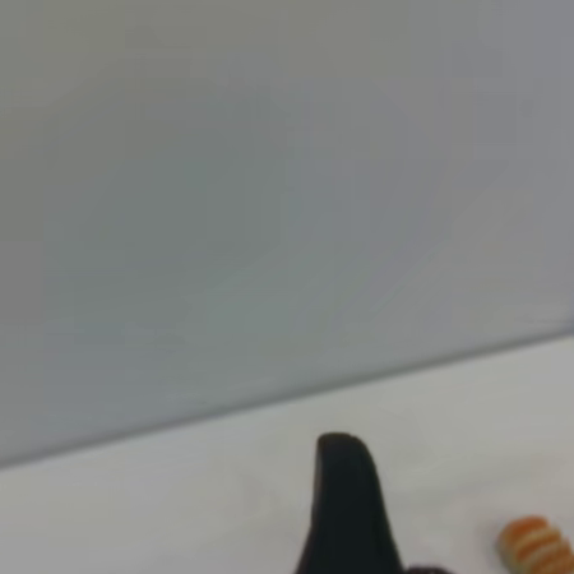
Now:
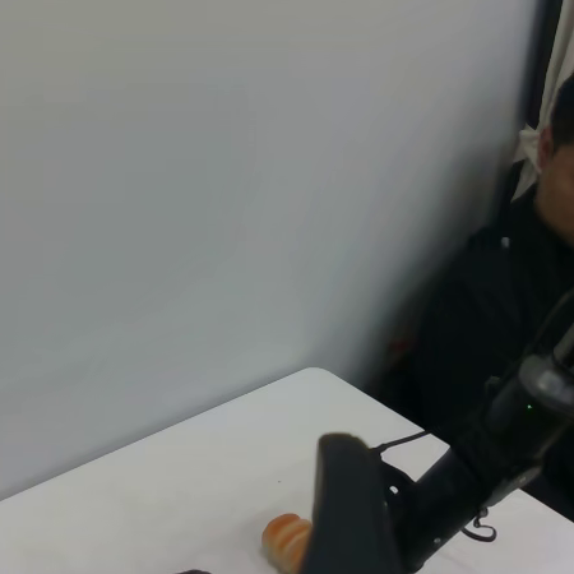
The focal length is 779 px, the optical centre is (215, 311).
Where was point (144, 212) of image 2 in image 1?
[459, 139]
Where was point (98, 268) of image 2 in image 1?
[389, 198]
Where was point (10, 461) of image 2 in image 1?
[246, 383]
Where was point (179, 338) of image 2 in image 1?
[450, 286]
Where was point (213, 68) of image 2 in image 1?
out of view
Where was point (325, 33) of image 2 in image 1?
out of view
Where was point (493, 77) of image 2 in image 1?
out of view
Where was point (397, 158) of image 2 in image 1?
out of view
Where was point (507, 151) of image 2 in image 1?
out of view
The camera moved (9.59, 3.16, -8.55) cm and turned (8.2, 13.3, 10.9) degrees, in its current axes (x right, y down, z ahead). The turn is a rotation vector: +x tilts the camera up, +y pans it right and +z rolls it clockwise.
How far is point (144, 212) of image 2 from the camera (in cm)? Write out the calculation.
Match in image 1: (459, 139)
Lens distortion: small
Without the rotation = (459, 139) rotated by (-8.2, -13.3, -10.9) degrees = (244, 234)
Shift in x = 244 - 144 = 100 px
Pixels from centre = 244 - 215 = 29 px
Depth = (focal length × move right - pixels from centre × move ahead) / shift = (779 × 9.59 - 29 × (-8.55)) / 100 = (7470.61 - (-247.95)) / 100 = 7718.56 / 100 = 77.2 cm
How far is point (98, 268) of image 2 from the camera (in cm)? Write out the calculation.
Match in image 1: (389, 198)
Lens distortion: small
Without the rotation = (389, 198) rotated by (-8.2, -13.3, -10.9) degrees = (192, 298)
Shift in x = 192 - 98 = 94 px
Pixels from centre = 192 - 215 = -23 px
Depth = (focal length × move right - pixels from centre × move ahead) / shift = (779 × 9.59 - (-23) × (-8.55)) / 94 = (7470.61 - 196.65) / 94 = 7273.96 / 94 = 77.4 cm
